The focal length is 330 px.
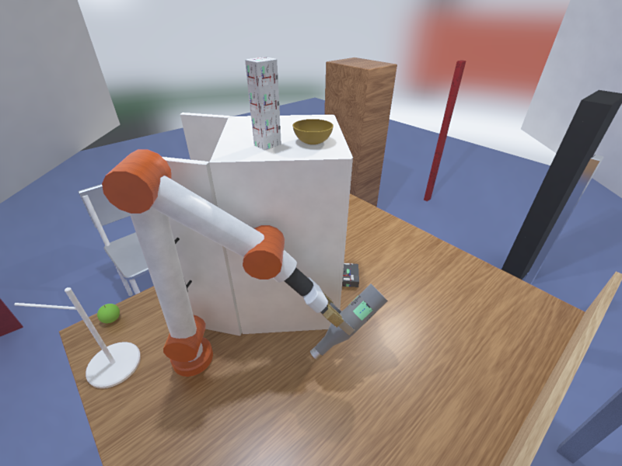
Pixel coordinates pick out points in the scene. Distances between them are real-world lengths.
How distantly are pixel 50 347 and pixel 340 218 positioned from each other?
2.212 m

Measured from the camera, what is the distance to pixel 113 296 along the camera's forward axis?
234.7cm

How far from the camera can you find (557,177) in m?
1.946

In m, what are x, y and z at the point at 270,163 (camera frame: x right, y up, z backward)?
(-0.083, 0.142, -0.668)

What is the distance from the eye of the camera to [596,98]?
5.721 feet

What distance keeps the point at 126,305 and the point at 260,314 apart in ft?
1.583

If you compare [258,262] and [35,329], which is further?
[35,329]

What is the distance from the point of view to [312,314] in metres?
0.956

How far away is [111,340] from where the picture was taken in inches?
38.04

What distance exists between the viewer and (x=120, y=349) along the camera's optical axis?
3.043 feet

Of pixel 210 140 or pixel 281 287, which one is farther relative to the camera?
pixel 210 140

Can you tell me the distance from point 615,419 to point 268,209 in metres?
1.619

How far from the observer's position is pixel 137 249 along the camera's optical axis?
2049 millimetres

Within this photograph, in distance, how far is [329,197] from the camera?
0.726m

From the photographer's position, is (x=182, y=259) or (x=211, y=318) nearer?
(x=182, y=259)

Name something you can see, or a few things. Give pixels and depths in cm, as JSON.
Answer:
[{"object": "bowl", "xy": [312, 126], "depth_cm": 77.1}, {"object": "box", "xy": [263, 101], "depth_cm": 65.5}, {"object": "bottle", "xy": [352, 318], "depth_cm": 79.7}]

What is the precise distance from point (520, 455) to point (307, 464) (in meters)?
0.418

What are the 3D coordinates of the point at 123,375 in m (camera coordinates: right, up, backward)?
(-0.496, -0.377, -0.864)
